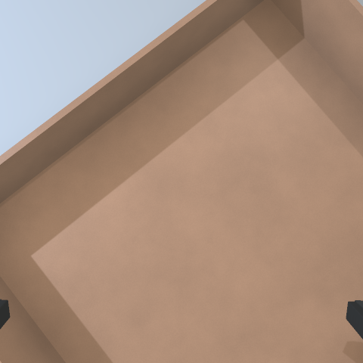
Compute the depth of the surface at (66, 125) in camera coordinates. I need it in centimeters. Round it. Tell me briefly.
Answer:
Its depth is about 20 cm.
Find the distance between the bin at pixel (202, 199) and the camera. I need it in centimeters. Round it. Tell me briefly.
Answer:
It's 24 cm away.
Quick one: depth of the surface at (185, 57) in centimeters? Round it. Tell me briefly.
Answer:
25 cm from the camera.
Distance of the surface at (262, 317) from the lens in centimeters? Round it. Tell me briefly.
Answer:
Estimated at 23 cm.
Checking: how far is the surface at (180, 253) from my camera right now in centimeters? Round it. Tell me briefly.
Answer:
Looks like 24 cm.
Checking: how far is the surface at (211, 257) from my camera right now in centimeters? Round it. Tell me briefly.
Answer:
Approximately 24 cm.
